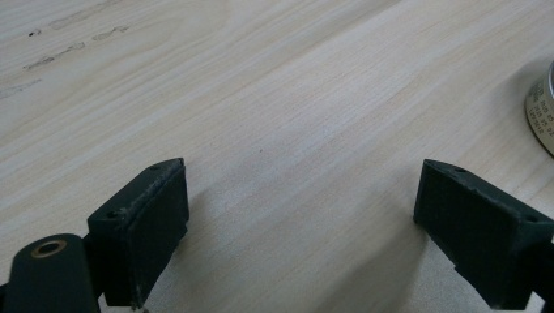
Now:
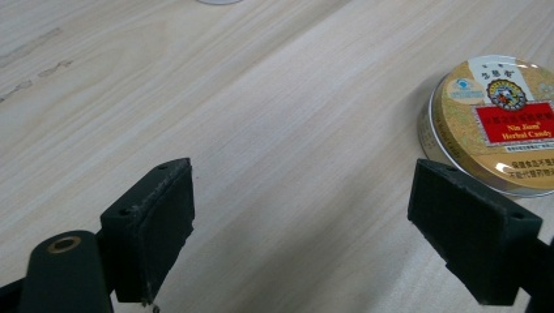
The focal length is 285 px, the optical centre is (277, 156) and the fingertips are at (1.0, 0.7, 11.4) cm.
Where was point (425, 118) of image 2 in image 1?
[540, 99]
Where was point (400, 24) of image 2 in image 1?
[487, 9]
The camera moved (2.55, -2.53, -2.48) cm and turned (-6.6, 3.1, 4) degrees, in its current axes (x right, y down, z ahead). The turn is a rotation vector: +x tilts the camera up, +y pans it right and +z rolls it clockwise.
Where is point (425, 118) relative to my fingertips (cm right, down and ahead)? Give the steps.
Match in image 1: (540, 99)
Lens distortion: small
Without the rotation = (540, 99) rotated by (6.6, -3.1, -4) degrees = (515, 50)
Parallax in x = 515 - 425 = 90 px
Pixels from centre = 515 - 277 = 238 px
Depth = (focal length * move right - pixels from centre * move ahead) / parallax = (285 * 2.55 - 238 * (-2.48)) / 90 = (726.75 - (-590.24)) / 90 = 1316.99 / 90 = 14.6 cm
Right of the camera = (x - centre x) * depth / focal length = (425 - 277) * 14.6 / 285 = 7.6 cm
Down from the camera = (y - centre y) * depth / focal length = (118 - 156) * 14.6 / 285 = -1.9 cm
From the fingertips = (right, down, depth) - fingertips = (7.6, -1.9, 14.6) - (1.0, 0.7, 11.4) = (6.6, -2.6, 3.2) cm
If I closed now, would that point be between the fingertips? no
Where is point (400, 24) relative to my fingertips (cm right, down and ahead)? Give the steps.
Match in image 1: (487, 9)
Lens distortion: small
Without the rotation = (487, 9) rotated by (6.6, -3.1, -4) degrees = (466, -43)
Parallax in y = -43 - 24 = -67 px
Pixels from centre = -43 - 156 = -199 px
Depth = (focal length * move down - pixels from centre * move ahead) / parallax = (285 * (-2.53) - (-199) * (-2.48)) / (-67) = (-721.05 - 493.52) / (-67) = -1214.57 / (-67) = 18.1 cm
Right of the camera ~ 8.0 cm
Down from the camera ~ -8.6 cm
From the fingertips = (right, down, depth) - fingertips = (8.0, -8.6, 18.1) - (1.0, 0.7, 11.4) = (7.0, -9.3, 6.7) cm
If I closed now, would that point be between the fingertips? no
